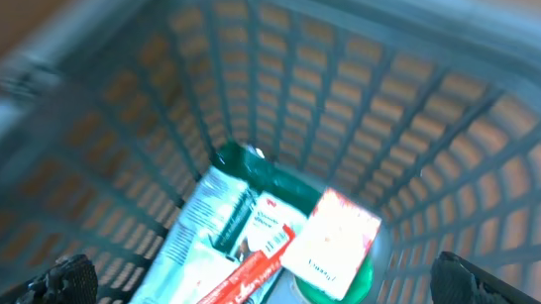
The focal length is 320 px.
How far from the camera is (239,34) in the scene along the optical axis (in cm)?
25.7

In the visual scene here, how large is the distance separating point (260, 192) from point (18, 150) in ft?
0.813

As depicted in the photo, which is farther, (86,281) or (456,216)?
(456,216)

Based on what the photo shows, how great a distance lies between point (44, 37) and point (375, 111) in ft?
0.749

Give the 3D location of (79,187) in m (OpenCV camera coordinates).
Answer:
(-0.130, 0.024, 0.215)

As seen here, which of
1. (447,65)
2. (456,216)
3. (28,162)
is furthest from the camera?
(456,216)

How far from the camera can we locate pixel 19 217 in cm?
18.1

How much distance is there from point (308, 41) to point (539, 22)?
13.3 centimetres

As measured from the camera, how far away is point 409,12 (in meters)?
0.191

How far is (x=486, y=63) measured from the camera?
192 millimetres

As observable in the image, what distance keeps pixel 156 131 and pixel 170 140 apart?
2.6 cm

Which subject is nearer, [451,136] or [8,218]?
[8,218]

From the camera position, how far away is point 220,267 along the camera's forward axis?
1.029 ft

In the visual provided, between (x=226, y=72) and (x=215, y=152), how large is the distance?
4.48 inches

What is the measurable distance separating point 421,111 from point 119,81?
21.6cm

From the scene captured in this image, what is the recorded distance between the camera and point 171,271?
32.4 centimetres

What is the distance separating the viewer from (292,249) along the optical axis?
0.258 meters

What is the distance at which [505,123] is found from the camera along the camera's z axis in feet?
0.673

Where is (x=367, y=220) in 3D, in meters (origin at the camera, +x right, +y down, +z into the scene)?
(0.081, 0.057, 0.269)

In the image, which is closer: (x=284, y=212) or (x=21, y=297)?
(x=21, y=297)

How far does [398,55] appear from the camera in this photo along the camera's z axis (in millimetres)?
216

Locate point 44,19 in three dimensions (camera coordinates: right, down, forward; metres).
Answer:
(-0.191, -0.112, 0.267)

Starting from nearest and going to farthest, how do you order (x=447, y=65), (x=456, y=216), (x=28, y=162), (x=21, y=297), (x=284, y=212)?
(x=21, y=297), (x=28, y=162), (x=447, y=65), (x=456, y=216), (x=284, y=212)
